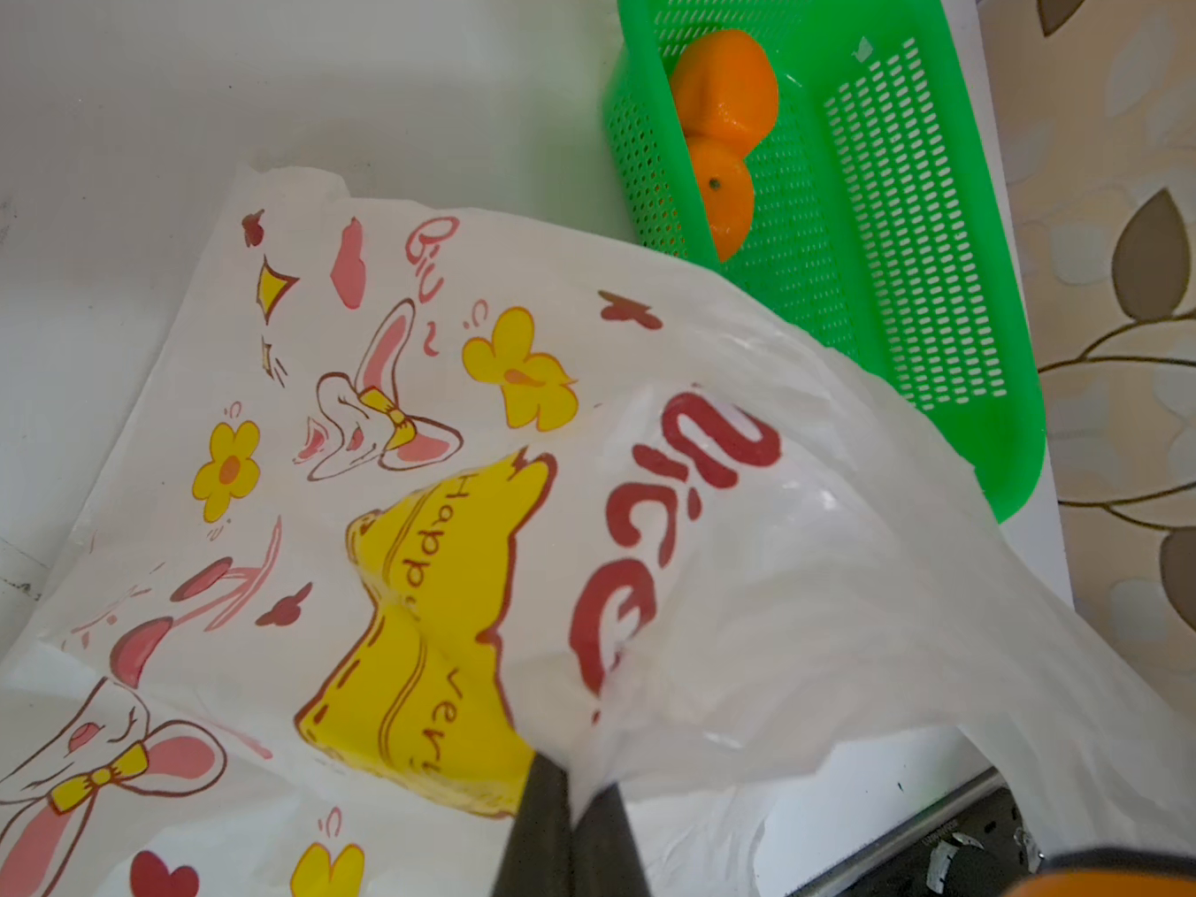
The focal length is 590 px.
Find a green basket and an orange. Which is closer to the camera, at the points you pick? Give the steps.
Green basket: pixel (878, 259), depth ≈ 47.4 cm
Orange: pixel (725, 89), depth ≈ 37.3 cm
Depths: 37.3 < 47.4
Closer: orange
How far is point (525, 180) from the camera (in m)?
0.37
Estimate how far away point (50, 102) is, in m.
0.27
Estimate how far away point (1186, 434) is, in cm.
54.7
